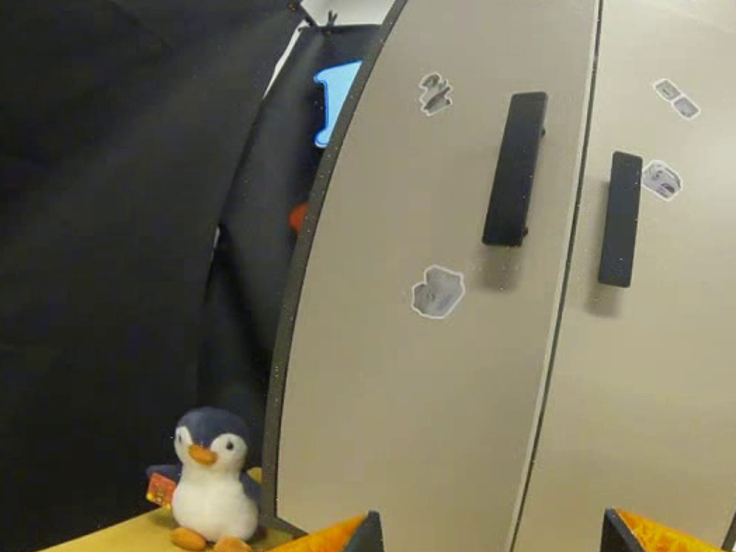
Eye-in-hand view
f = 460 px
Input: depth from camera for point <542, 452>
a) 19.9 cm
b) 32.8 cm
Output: b) 32.8 cm
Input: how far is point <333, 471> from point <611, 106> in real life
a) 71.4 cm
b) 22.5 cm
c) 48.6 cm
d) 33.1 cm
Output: c) 48.6 cm
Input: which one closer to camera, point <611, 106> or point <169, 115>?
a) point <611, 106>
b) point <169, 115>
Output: a) point <611, 106>
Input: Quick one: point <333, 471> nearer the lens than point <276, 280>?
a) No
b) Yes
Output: b) Yes
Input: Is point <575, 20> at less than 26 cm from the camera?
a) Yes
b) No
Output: b) No
